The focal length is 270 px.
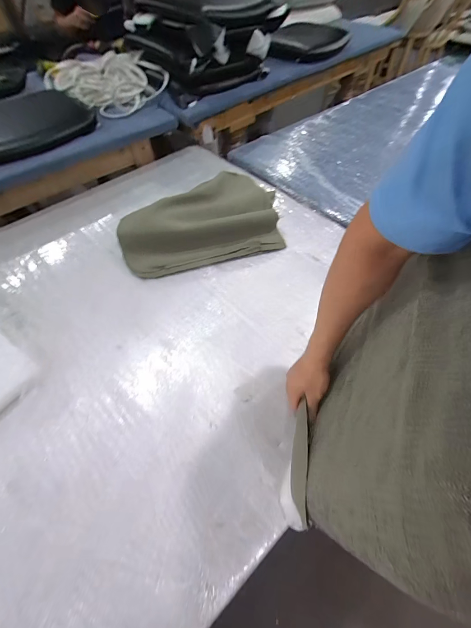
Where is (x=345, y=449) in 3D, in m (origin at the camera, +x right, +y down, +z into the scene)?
(0.140, 0.173, 0.342)

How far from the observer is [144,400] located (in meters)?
0.577

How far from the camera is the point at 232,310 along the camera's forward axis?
2.291ft

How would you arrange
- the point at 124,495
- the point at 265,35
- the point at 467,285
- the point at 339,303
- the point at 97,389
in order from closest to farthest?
1. the point at 467,285
2. the point at 339,303
3. the point at 124,495
4. the point at 97,389
5. the point at 265,35

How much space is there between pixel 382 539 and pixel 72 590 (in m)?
0.495

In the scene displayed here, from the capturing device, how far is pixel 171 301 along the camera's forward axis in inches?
28.44

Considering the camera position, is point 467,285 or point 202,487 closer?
point 467,285

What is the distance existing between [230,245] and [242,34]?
3.163 feet

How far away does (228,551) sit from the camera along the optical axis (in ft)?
1.471

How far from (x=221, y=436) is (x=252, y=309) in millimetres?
314

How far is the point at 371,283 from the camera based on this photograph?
368 millimetres

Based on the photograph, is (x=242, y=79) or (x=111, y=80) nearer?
(x=111, y=80)

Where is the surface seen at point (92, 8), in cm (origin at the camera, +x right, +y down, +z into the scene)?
(-71.9, -153.3, 134.4)

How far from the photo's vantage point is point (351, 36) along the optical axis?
141.7 centimetres

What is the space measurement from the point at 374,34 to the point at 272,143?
118.7cm

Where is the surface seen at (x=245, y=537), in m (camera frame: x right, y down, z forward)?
(0.017, 0.382, 0.458)

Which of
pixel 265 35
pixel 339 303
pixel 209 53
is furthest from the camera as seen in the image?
pixel 265 35

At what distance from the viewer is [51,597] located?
418mm

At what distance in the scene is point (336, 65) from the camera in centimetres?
144.3

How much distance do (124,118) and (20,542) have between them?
1285 millimetres

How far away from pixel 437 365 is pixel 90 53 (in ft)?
6.630

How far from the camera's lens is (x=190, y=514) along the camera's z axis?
474 mm

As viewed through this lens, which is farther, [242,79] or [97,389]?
[242,79]
